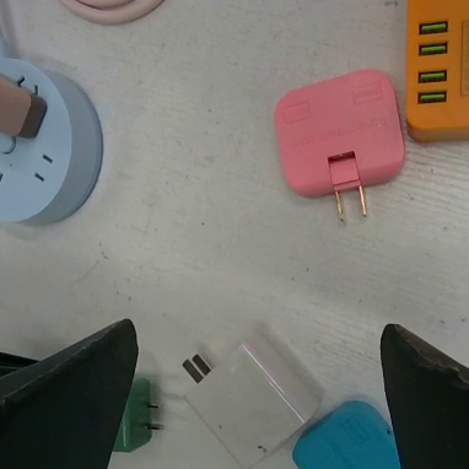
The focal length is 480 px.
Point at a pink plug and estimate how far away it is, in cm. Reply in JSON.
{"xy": [339, 133], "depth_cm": 25.1}
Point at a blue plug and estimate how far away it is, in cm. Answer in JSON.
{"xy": [357, 464], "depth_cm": 26.5}
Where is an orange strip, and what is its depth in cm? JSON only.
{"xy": [462, 53], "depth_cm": 21.7}
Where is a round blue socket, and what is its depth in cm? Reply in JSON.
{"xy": [38, 163], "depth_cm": 29.2}
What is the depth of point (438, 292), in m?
0.26
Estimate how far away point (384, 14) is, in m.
0.25
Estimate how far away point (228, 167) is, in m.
0.29
